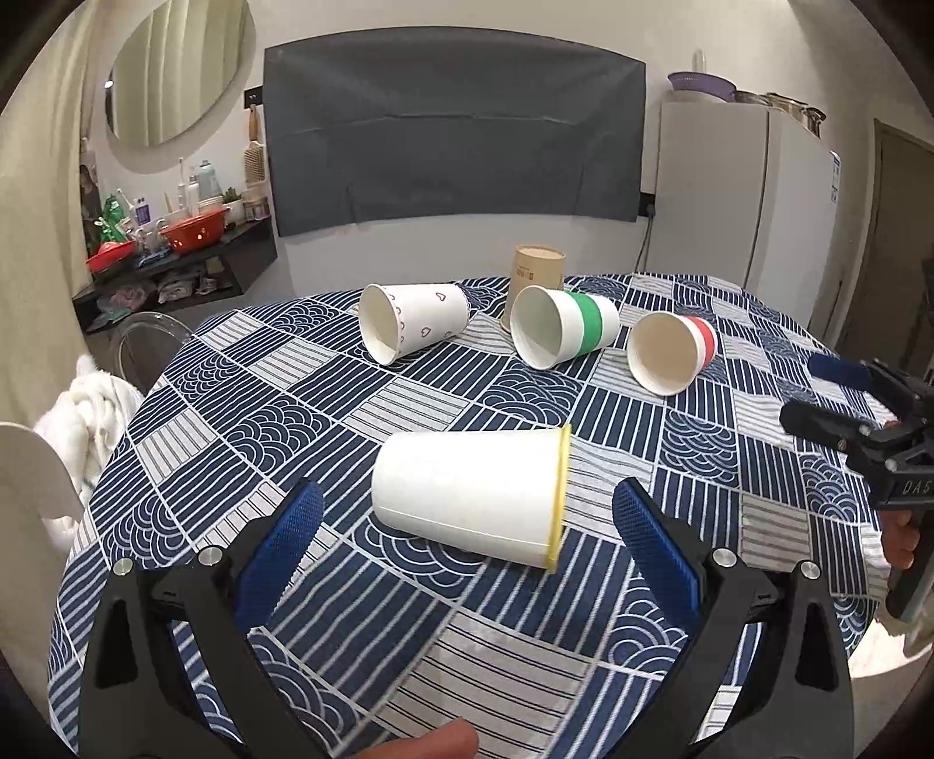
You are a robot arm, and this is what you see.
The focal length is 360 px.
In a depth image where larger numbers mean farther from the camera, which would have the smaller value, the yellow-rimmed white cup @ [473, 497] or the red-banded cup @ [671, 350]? the yellow-rimmed white cup
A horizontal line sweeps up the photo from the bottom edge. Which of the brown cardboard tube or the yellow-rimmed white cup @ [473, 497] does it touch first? the yellow-rimmed white cup
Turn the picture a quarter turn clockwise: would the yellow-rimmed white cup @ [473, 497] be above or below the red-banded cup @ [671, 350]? above
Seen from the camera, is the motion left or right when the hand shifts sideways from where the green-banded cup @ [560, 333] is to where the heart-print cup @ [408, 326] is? left
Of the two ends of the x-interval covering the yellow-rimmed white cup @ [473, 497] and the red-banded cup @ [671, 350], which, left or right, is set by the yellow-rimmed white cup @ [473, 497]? left
